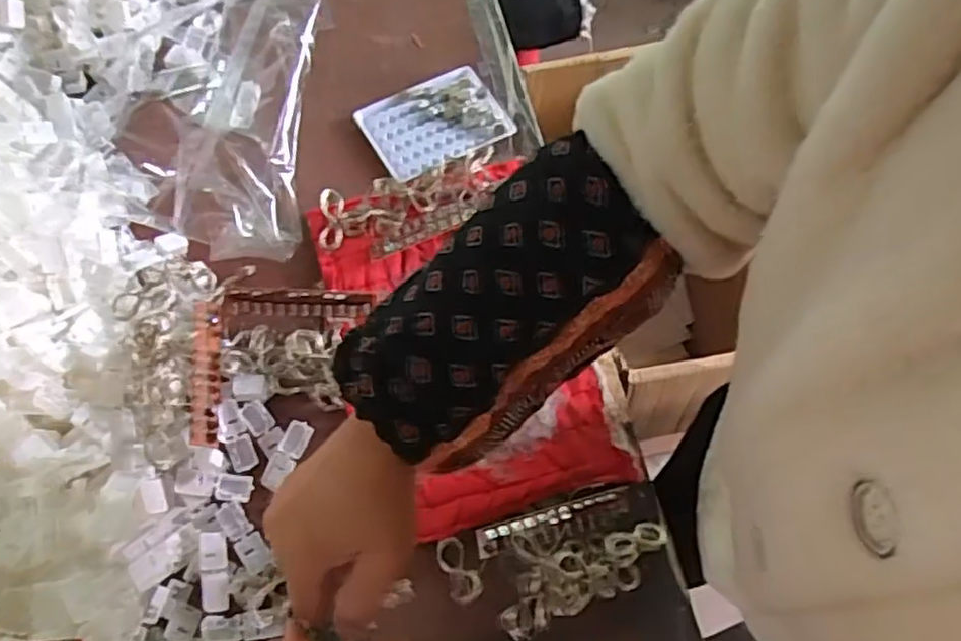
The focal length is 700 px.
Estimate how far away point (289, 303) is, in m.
0.572
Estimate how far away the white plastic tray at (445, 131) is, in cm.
67.4
